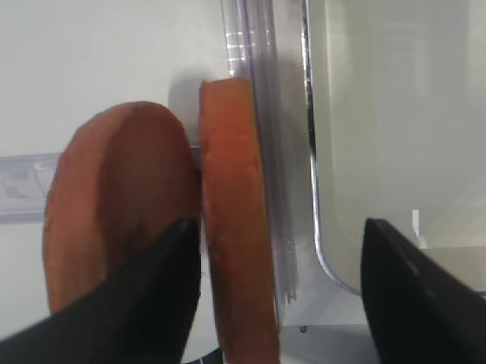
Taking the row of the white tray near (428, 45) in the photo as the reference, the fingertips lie below it.
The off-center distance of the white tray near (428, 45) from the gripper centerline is 6.5 centimeters to the right.
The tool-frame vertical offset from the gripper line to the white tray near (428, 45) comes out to 4.1 centimeters up.
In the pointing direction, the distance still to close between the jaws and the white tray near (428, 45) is 8.1 centimeters.
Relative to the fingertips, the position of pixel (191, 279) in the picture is lower.
